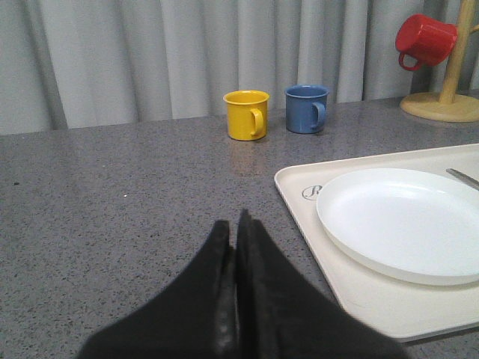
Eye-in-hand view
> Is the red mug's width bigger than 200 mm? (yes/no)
no
